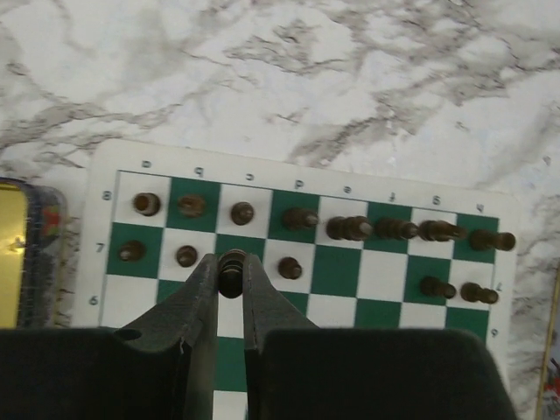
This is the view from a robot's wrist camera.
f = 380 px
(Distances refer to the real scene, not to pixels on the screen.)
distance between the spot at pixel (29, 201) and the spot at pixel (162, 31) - 15.5 centimetres
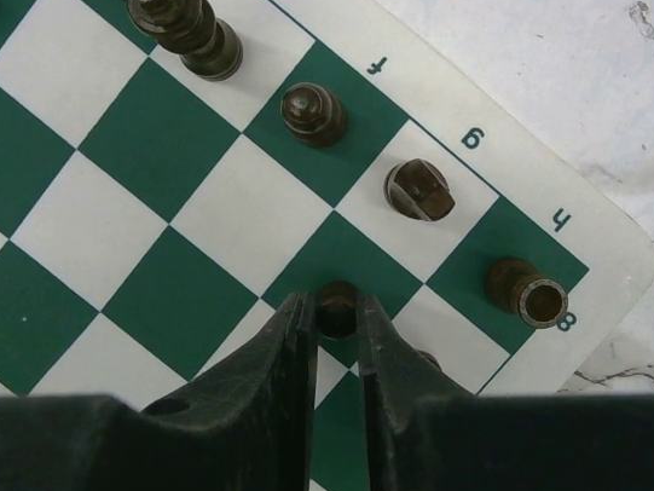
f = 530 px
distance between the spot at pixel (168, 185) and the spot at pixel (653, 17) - 15.9 centimetres
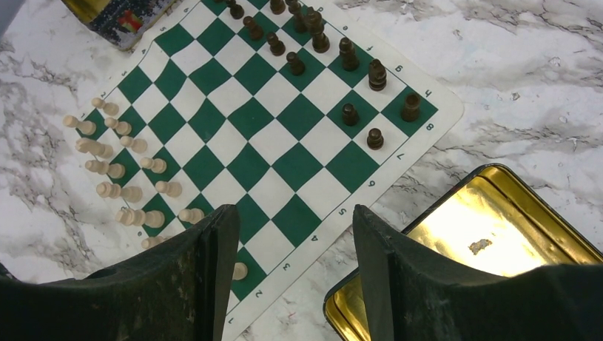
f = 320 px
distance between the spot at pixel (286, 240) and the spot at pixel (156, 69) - 25.8 centimetres
